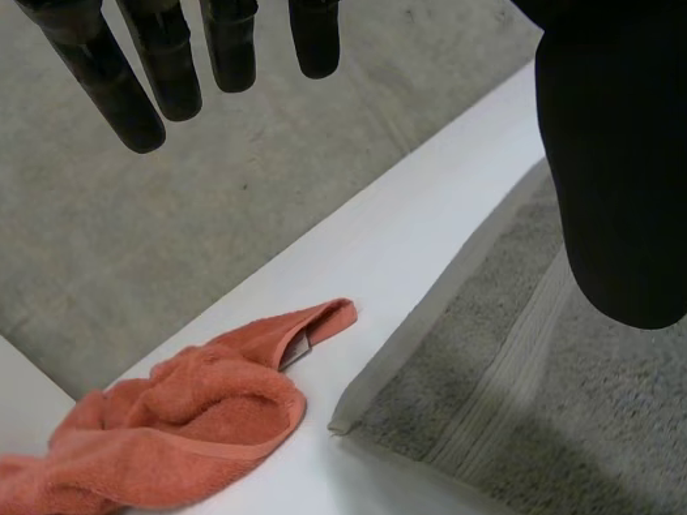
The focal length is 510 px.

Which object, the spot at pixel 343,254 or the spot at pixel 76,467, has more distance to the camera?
The spot at pixel 343,254.
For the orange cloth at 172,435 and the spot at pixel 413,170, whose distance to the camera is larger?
The spot at pixel 413,170.
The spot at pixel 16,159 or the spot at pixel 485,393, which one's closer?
The spot at pixel 485,393.
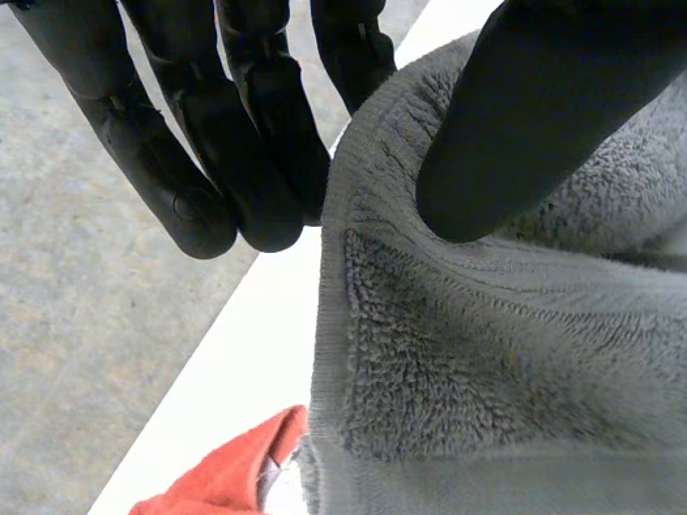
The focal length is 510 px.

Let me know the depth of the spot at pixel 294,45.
0.69 m.
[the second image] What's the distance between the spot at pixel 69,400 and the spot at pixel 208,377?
0.17 m.
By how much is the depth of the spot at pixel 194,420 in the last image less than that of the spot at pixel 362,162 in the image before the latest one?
0.16 m.
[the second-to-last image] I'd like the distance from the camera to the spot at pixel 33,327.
0.64 m.
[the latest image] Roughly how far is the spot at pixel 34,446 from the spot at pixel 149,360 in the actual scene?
0.15 m.
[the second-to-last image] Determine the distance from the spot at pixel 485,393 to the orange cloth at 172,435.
0.24 m.
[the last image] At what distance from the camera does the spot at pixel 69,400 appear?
0.58 m.
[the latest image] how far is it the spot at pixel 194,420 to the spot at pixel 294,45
0.50 m.
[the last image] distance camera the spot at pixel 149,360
0.63 m.
